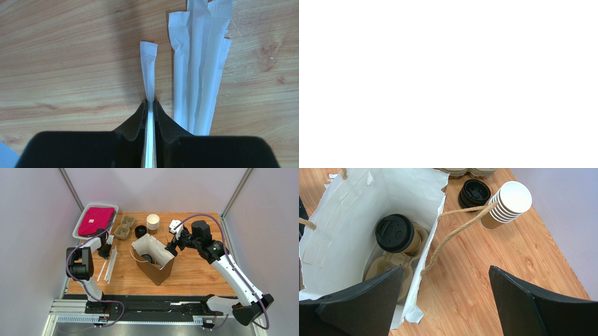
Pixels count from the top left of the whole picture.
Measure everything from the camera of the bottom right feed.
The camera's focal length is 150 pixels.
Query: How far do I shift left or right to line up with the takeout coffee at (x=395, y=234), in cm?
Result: 10.9 left
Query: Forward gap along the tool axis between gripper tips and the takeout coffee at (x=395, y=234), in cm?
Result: 15.0
